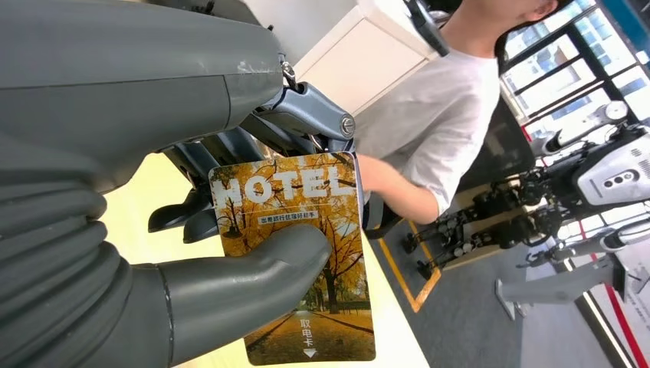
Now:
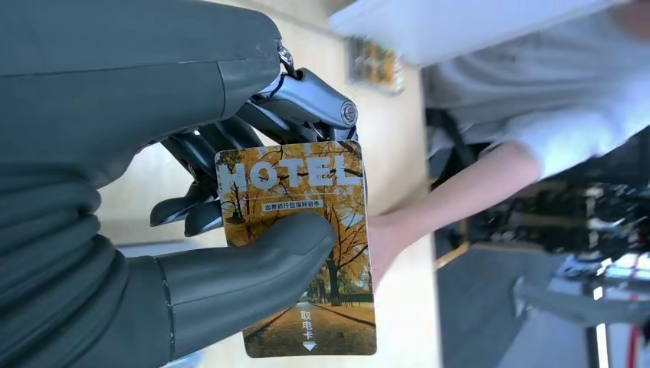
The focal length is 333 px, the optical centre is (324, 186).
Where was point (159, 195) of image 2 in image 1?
hidden
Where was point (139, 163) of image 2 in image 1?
hidden
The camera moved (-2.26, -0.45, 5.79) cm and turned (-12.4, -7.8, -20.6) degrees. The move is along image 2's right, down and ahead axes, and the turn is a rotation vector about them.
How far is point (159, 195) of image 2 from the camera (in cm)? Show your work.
Same point in image 1: hidden, so can't triangulate
Depth: about 23.7 cm
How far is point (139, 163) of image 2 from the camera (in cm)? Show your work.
Same point in image 1: hidden, so can't triangulate
Depth: about 22.9 cm
